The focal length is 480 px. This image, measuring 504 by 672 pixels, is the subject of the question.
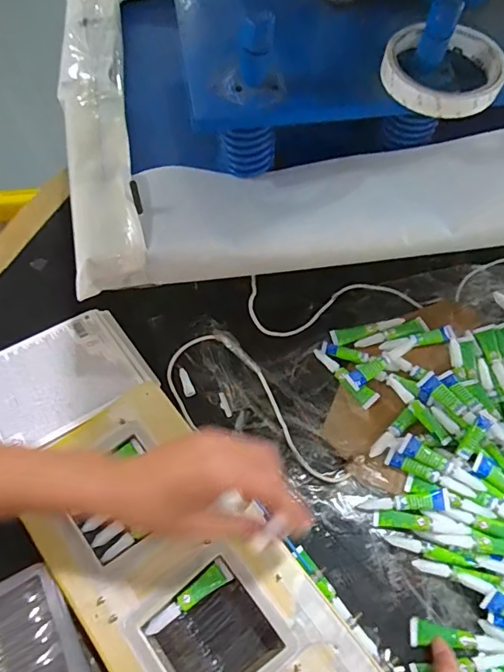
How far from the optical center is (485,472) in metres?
0.46

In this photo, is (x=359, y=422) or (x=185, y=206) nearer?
(x=185, y=206)

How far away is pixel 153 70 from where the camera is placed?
50.4 centimetres

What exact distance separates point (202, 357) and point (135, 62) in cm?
31.3

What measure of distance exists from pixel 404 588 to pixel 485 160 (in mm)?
378

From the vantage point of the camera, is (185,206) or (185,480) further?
(185,206)

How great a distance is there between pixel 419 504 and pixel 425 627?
10.4 centimetres

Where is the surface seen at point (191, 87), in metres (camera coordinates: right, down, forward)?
(-0.049, -0.195, 0.384)

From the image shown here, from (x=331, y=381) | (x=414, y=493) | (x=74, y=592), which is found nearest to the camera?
(x=74, y=592)

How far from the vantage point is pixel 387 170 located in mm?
422

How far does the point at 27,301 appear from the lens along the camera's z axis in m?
0.53

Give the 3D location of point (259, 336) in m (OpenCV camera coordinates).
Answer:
(0.008, 0.001, 0.535)

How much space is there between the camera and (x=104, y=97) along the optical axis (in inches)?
18.29

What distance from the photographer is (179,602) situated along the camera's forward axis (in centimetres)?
38.7

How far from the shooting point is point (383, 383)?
1.676 feet

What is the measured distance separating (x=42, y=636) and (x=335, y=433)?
321 mm

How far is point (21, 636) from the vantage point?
377 mm

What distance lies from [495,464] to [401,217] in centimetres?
25.0

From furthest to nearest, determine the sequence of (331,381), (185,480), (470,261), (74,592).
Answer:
(470,261) > (331,381) > (74,592) > (185,480)

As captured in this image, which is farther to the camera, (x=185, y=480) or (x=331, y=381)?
(x=331, y=381)

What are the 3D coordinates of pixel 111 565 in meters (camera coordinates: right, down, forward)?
(-0.121, 0.197, 0.395)

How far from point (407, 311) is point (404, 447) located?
0.17 meters

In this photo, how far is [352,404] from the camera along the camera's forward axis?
1.660ft
